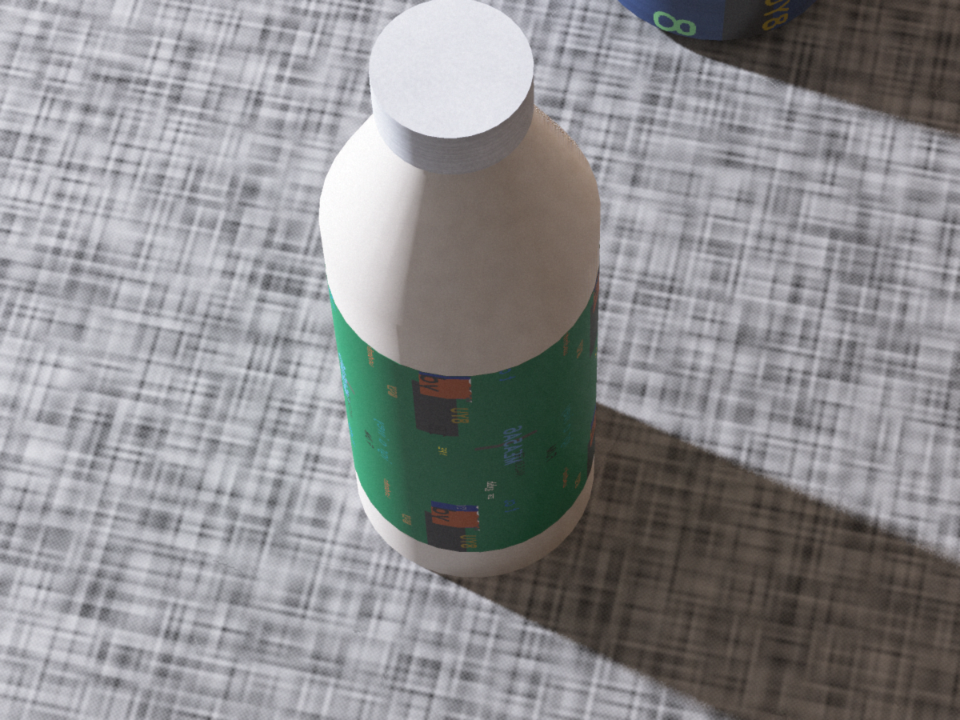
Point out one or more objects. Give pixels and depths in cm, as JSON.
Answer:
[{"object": "bottle", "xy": [465, 298], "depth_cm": 56.9}]

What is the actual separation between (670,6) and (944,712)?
187 mm

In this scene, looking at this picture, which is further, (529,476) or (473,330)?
(529,476)

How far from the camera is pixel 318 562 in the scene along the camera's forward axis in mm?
686

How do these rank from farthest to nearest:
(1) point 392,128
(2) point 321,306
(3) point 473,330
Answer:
(2) point 321,306 > (3) point 473,330 > (1) point 392,128

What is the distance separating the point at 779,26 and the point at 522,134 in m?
0.217

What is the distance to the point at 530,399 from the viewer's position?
1.994ft

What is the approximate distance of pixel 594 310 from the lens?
1.995 ft

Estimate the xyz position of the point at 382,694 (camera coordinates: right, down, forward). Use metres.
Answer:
(-0.022, 0.076, 0.671)

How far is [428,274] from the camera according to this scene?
566mm

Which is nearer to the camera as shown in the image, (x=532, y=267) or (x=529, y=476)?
(x=532, y=267)

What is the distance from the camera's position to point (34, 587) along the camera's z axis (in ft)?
2.246

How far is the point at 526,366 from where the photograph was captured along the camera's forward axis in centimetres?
59.4

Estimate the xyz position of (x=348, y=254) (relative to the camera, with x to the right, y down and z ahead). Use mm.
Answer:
(-26, -21, 576)

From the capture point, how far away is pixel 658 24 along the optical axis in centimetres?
74.1

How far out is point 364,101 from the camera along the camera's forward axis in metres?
0.742

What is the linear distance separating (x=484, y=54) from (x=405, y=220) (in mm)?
38
